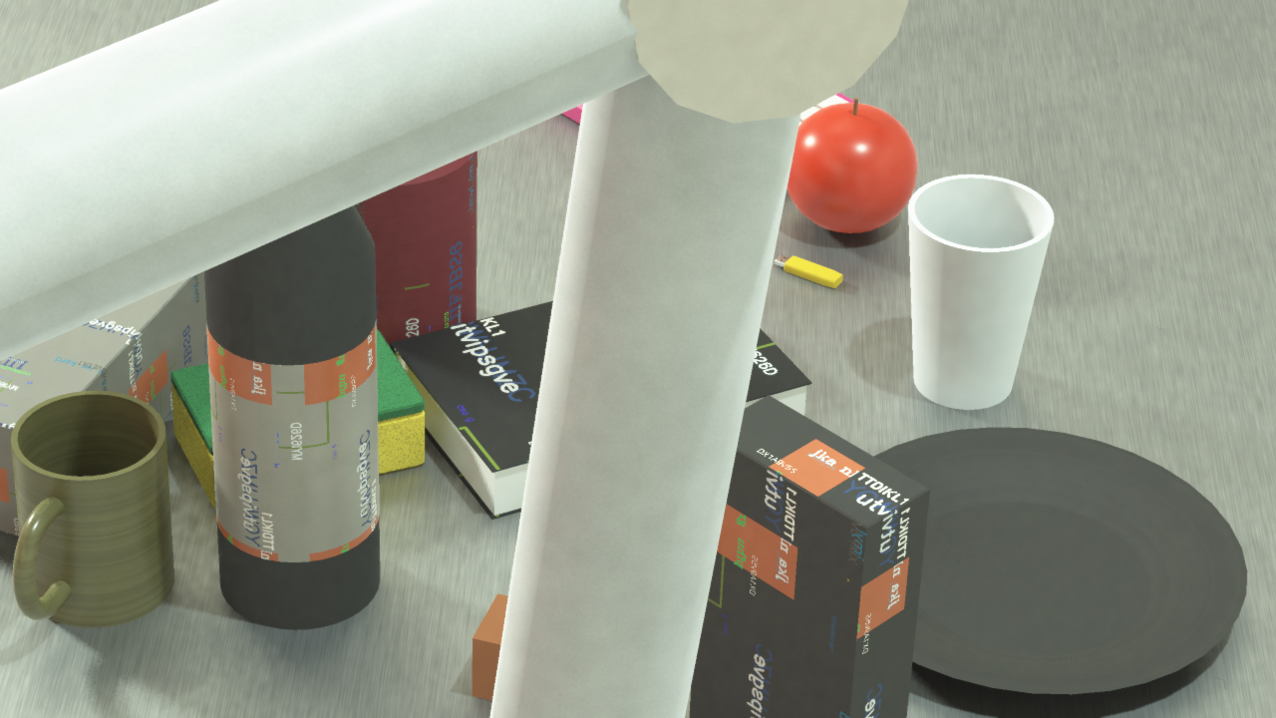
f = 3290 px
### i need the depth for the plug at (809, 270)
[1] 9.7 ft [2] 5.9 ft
[2]

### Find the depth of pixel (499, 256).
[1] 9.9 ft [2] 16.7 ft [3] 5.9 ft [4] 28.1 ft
[3]

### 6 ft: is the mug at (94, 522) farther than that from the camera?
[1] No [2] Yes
[1]

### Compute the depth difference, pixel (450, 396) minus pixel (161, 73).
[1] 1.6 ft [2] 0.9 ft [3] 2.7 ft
[3]

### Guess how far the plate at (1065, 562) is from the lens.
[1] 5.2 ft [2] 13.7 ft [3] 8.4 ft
[1]

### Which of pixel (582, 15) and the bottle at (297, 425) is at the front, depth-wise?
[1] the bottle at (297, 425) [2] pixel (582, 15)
[2]

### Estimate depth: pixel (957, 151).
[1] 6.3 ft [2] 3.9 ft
[1]

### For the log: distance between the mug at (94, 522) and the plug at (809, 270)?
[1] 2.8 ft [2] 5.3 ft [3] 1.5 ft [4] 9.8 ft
[3]

